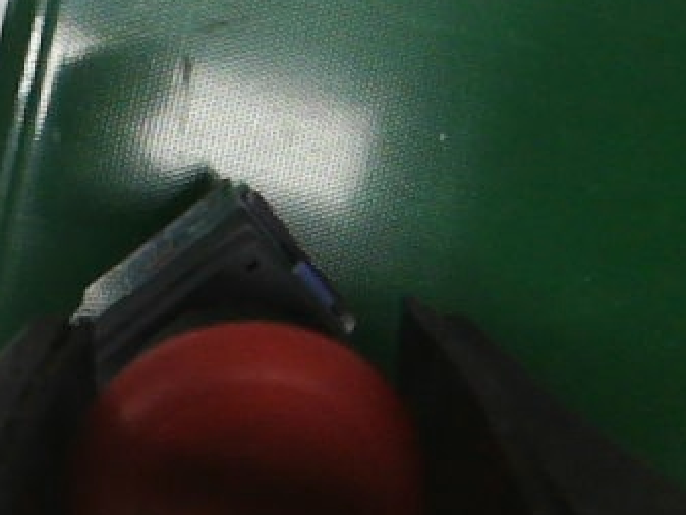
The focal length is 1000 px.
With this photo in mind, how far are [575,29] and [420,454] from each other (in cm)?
11.4

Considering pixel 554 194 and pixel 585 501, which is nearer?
pixel 585 501

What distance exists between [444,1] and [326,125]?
0.109 feet

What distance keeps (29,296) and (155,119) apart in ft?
0.133

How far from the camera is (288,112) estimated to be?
189 mm

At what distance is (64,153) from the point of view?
0.593ft

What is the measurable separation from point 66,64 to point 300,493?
0.105 metres

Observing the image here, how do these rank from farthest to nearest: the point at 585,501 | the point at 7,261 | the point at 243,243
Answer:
the point at 7,261 > the point at 243,243 > the point at 585,501

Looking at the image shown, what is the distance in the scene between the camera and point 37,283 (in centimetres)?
18.3

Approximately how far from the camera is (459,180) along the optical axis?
19.9 cm

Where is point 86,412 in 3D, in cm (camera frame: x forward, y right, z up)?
(11.1, -2.8, -1.7)

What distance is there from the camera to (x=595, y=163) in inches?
8.07

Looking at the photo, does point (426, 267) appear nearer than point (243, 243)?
No

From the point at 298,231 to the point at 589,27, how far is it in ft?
0.230

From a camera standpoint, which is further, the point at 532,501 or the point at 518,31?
the point at 518,31

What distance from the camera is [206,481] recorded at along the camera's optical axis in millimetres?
104

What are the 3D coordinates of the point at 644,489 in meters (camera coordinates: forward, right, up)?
(0.087, 0.024, -0.018)

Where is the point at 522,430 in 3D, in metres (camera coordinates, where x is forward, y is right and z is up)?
(0.096, 0.016, -0.016)

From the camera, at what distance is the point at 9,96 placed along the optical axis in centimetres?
18.0

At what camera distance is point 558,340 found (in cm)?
20.9

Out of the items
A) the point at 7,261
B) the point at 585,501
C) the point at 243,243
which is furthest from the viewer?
the point at 7,261

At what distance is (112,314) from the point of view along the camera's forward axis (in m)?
0.142
